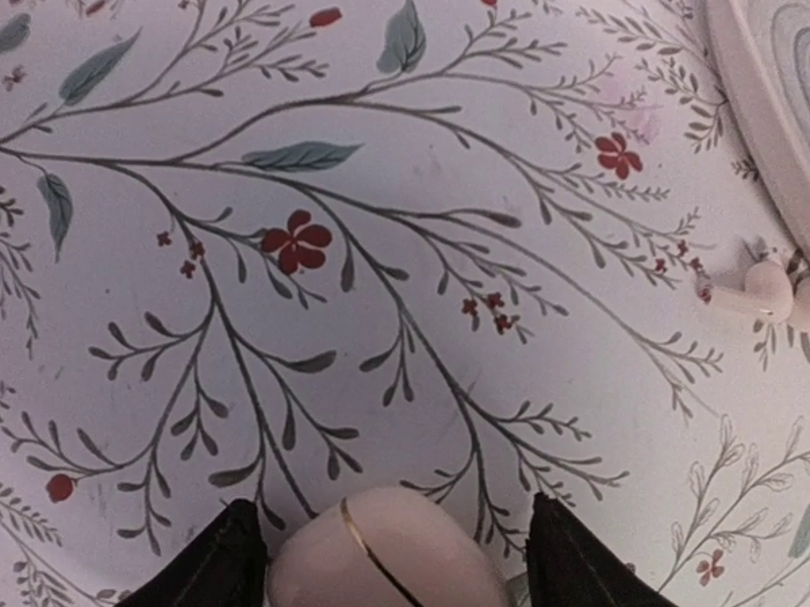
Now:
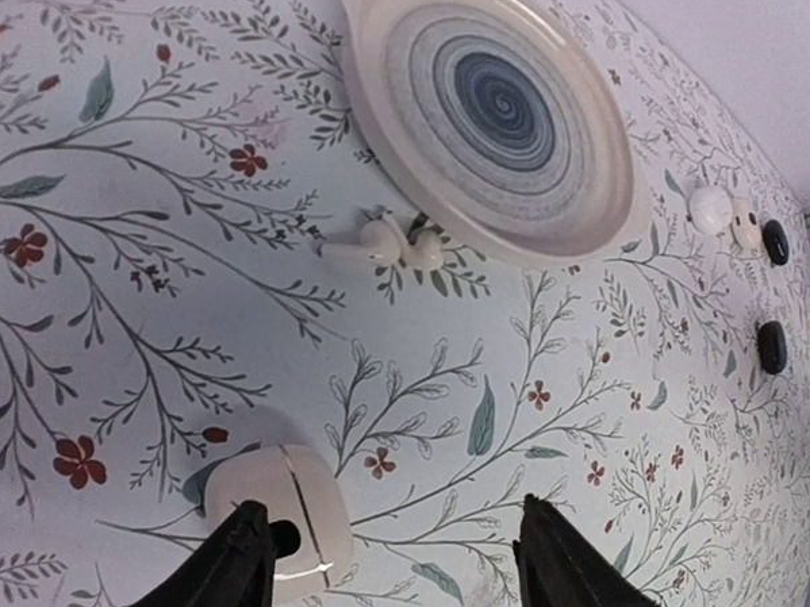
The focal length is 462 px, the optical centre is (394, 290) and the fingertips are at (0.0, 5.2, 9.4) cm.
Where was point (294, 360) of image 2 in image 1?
[659, 440]
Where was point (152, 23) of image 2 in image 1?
out of view
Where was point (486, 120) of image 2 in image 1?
out of view
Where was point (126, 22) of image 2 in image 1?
out of view
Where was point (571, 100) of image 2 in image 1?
out of view
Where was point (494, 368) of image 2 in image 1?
out of view
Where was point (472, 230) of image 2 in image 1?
out of view
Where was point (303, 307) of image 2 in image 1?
[680, 370]
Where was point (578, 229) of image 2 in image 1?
out of view
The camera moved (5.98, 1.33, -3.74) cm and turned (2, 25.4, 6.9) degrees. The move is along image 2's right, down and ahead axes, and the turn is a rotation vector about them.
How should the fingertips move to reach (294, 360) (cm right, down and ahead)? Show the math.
Same point in image 1: (659, 440)
Lens distortion: too large to triangulate
Depth by eye ≈ 16.2 cm
Right of the camera = (x − centre x) × depth ÷ focal length = (294 − 394) × 16.2 ÷ 462 = -3.5 cm
Down from the camera = (y − centre y) × depth ÷ focal length = (360 − 290) × 16.2 ÷ 462 = 2.5 cm
From the fingertips = (right, down, depth) − fingertips = (-3.5, 2.5, 16.2) − (0.0, 5.2, 9.4) = (-3.5, -2.7, 6.8) cm
Between the fingers? no
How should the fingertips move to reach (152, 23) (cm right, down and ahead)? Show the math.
Same point in image 1: out of view, so can't triangulate
Depth by eye ≈ 16.0 cm
Right of the camera ≈ -10.6 cm
Down from the camera ≈ -11.7 cm
From the fingertips = (right, down, depth) − fingertips = (-10.6, -11.7, 16.0) − (0.0, 5.2, 9.4) = (-10.6, -16.9, 6.6) cm
Between the fingers? no
